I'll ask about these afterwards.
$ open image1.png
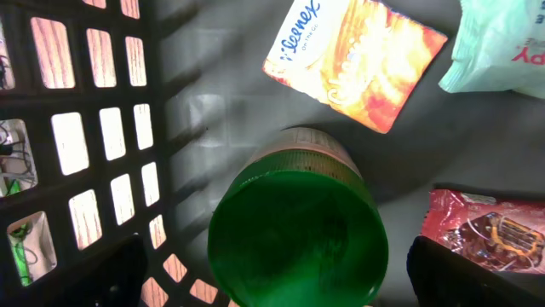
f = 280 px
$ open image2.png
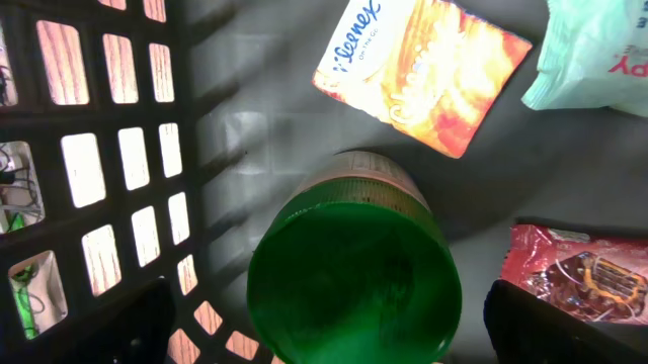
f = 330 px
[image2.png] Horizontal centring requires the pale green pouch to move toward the left.
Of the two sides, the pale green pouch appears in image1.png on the right.
